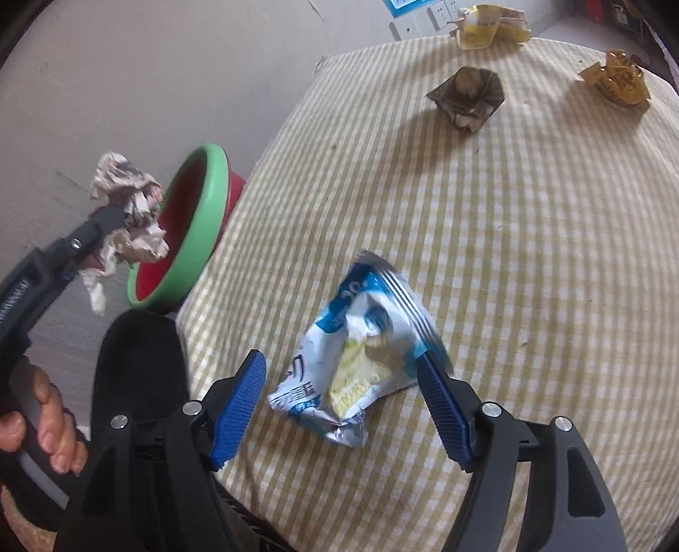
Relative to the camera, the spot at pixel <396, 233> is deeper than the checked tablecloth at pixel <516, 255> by 41 millimeters.
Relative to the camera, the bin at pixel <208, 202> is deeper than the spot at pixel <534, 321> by 138 millimeters.
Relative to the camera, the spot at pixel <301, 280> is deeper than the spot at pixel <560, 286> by 85 millimeters.
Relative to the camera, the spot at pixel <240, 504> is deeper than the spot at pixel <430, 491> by 42 millimeters.
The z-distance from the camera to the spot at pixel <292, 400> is 117 millimeters.
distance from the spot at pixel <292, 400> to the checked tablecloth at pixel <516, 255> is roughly 139 millimeters
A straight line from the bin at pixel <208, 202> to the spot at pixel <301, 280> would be 144 millimeters long.
